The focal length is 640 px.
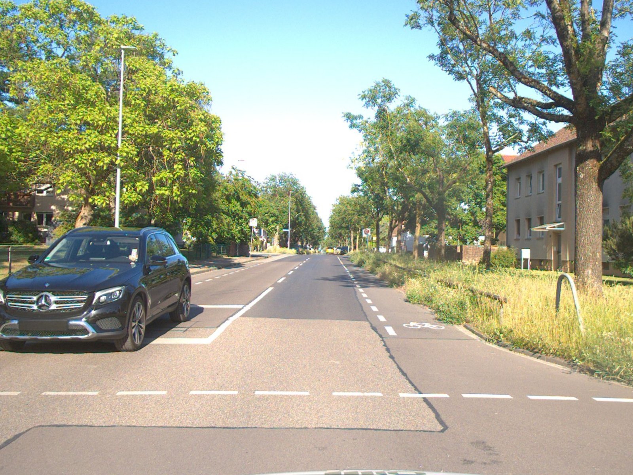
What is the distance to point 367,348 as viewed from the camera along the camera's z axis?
8.86m

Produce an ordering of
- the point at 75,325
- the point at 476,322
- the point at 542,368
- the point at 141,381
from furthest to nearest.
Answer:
1. the point at 476,322
2. the point at 75,325
3. the point at 542,368
4. the point at 141,381

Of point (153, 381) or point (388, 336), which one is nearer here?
point (153, 381)

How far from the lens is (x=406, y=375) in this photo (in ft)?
23.2

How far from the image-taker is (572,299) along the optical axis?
9297 millimetres

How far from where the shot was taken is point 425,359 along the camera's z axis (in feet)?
26.9

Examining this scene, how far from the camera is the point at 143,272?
9.19 metres

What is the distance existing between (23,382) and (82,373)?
1.90 feet

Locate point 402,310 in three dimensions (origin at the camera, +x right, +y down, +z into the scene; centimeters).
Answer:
(191, 155, 1418)

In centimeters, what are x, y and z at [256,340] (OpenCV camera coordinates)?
(-89, 144, 947)

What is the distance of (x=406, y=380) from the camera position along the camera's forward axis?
6.80 m

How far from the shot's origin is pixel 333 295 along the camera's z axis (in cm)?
1763

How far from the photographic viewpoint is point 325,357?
318 inches

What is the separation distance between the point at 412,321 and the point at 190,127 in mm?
17776

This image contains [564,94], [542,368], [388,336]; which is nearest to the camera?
[542,368]

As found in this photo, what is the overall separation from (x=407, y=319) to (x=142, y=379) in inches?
266

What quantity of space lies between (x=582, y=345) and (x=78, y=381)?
6.00 m

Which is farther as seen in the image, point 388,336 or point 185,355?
point 388,336

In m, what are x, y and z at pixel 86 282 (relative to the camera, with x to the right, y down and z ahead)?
(-2.95, 0.55, 8.33)

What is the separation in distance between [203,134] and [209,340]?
59.5 feet

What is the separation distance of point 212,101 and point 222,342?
63.6ft

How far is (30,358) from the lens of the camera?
7993 mm

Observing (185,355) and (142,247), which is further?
(142,247)
